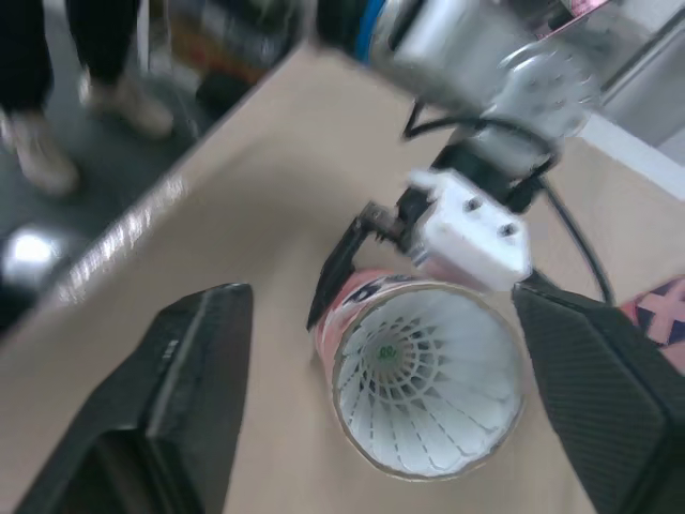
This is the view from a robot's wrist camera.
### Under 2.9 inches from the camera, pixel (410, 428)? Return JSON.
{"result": false}

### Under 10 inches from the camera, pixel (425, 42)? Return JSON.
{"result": true}

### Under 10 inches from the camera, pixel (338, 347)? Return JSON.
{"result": true}

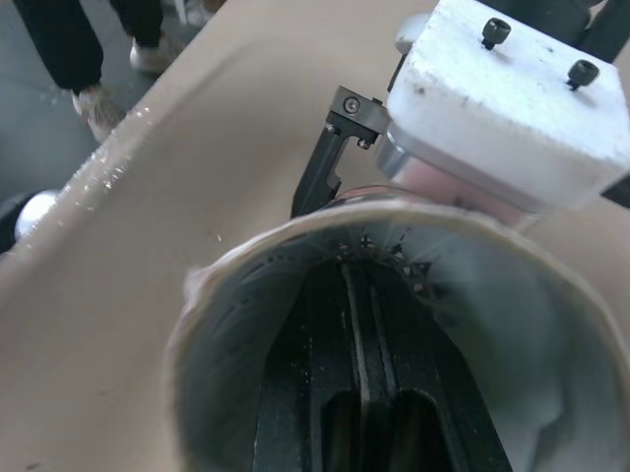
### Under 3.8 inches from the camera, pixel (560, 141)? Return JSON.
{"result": true}

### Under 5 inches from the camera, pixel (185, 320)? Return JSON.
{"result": true}

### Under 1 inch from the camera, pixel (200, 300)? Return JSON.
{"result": false}

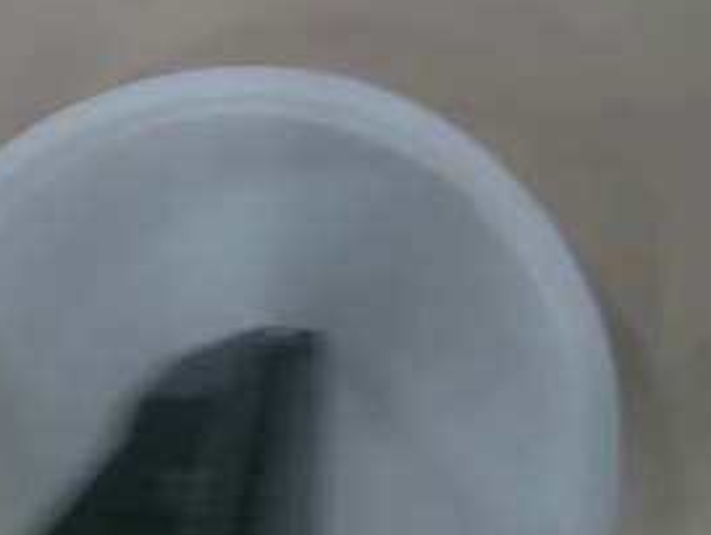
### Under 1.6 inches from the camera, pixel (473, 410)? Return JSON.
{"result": false}

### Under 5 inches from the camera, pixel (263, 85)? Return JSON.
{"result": true}

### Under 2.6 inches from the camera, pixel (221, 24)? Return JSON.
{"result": false}

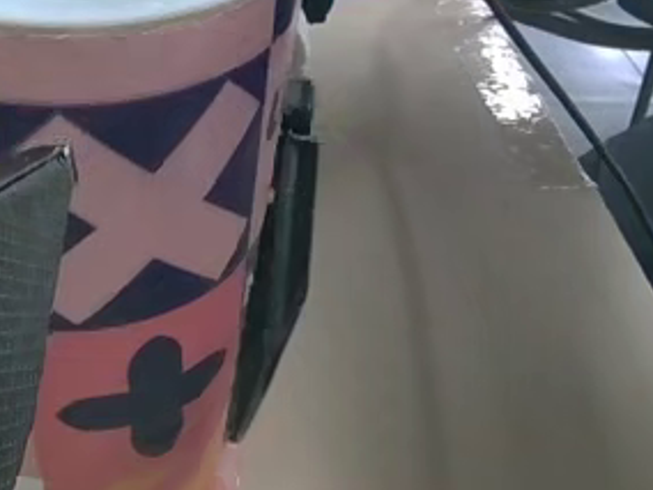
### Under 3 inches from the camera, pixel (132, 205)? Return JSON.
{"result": false}

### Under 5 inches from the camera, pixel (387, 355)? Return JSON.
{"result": false}

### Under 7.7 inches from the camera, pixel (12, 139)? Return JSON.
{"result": true}

